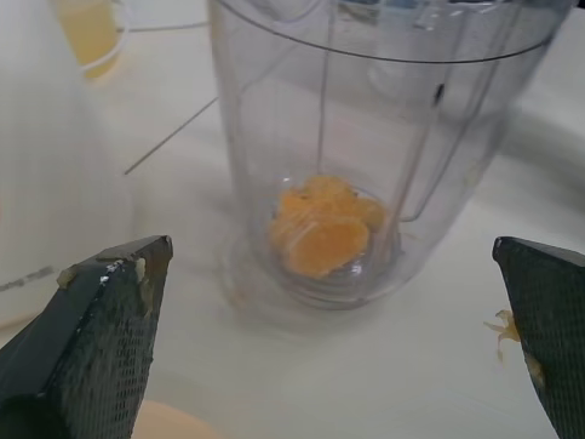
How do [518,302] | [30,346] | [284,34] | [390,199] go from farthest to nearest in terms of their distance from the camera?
[390,199] → [284,34] → [518,302] → [30,346]

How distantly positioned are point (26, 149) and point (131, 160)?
136mm

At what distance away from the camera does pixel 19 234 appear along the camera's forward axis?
0.690 ft

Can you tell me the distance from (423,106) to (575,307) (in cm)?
7.8

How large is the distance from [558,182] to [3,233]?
33.7 cm

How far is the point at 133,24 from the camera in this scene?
44.7 centimetres

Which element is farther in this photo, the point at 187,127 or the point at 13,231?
the point at 187,127

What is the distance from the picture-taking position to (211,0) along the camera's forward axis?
5.45 inches

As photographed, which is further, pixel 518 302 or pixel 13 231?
pixel 13 231

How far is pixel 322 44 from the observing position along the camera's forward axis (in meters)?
0.124

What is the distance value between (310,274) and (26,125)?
140mm

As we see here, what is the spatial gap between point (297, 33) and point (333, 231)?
10.7 cm

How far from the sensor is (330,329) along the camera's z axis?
0.815 ft

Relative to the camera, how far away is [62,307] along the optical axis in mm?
65

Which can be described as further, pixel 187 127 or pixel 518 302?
pixel 187 127

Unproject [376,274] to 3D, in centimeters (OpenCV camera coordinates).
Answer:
(4.2, 2.8, 24.4)

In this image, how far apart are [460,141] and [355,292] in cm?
11.3

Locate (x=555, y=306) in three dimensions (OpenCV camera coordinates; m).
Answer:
(0.043, 0.014, 0.079)

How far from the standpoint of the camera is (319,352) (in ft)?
0.785

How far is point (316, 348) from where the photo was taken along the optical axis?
0.241m

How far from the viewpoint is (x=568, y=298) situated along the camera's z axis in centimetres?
7.5

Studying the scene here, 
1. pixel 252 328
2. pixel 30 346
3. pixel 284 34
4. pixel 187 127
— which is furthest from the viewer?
pixel 187 127

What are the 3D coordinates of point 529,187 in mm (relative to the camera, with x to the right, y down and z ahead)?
(162, -22, 328)
